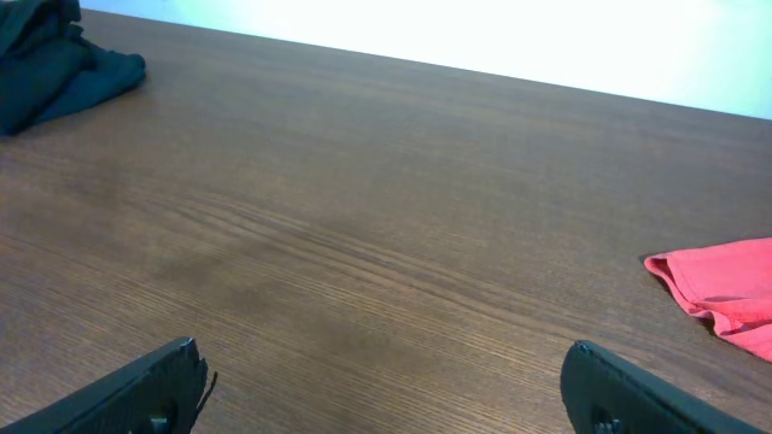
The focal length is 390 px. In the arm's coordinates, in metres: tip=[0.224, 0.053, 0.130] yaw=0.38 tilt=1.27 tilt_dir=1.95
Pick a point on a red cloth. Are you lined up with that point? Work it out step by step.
Red cloth: at (724, 283)
Spot straight below the gripper: below the image
Gap right in the image ≈ 0.258 m
Gap up in the image ≈ 0.137 m
Image right, in the arm's axes = (cos(yaw), sin(yaw)) = (cos(0.38), sin(0.38)) = (0.929, 0.371)
Image up, in the arm's axes = (-sin(yaw), cos(yaw)) = (-0.371, 0.929)
Move = gap right × image right + gap up × image up = 0.258 × (0.929, 0.371) + 0.137 × (-0.371, 0.929) = (0.189, 0.223) m
Target = tip + move = (0.224, 0.053) + (0.189, 0.223) = (0.413, 0.276) m
Distance to move = √(0.189² + 0.223²) = 0.292 m
Lined up (within 0.02 m)? 0.292 ≥ 0.02, so no
